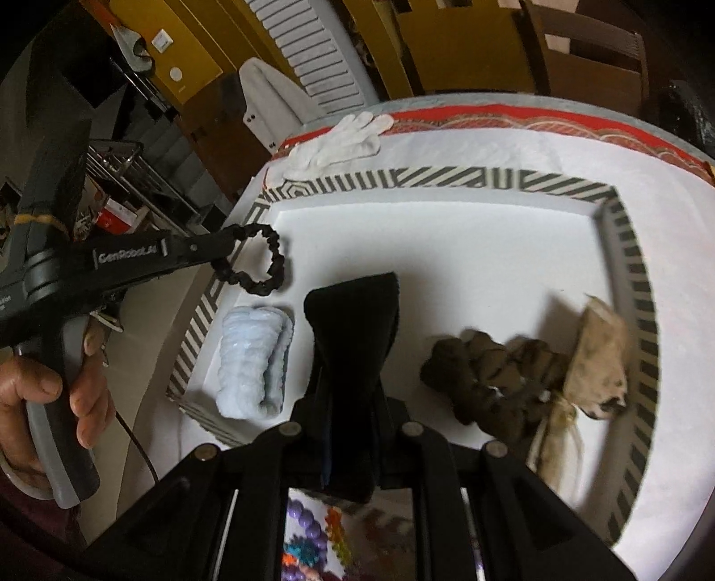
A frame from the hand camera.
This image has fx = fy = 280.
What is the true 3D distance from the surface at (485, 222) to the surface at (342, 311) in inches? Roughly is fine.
about 5 in
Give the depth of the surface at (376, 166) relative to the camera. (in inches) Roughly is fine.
about 11 in
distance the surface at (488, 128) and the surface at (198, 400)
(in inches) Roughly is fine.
about 16 in
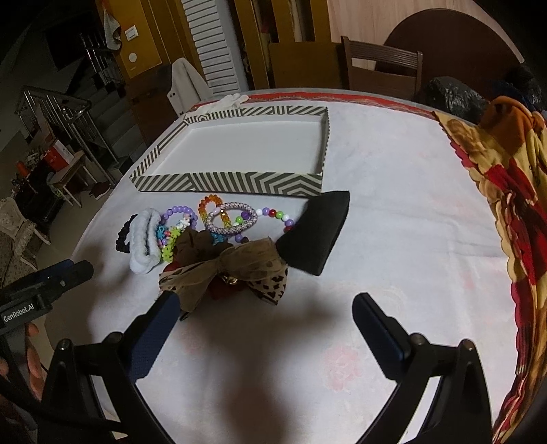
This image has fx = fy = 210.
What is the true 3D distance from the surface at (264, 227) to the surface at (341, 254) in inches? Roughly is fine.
about 4 in
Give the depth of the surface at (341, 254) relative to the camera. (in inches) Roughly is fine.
about 9 in
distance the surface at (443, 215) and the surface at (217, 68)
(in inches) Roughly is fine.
about 48 in
